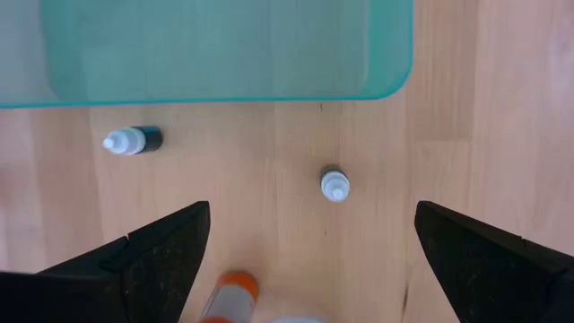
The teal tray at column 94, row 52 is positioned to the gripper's left.
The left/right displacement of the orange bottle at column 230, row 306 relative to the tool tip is forty-nine millimetres left.
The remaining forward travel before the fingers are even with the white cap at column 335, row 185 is sixty-seven millimetres.
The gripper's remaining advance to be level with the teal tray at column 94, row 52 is one hundred thirty millimetres.
